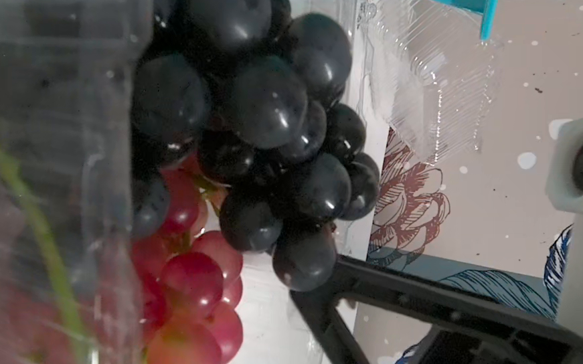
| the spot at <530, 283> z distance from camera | 629 millimeters. |
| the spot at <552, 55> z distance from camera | 697 millimeters. |
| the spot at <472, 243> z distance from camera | 668 millimeters. |
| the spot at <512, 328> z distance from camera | 132 millimeters. |
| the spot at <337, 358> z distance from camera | 138 millimeters. |
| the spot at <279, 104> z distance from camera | 109 millimeters. |
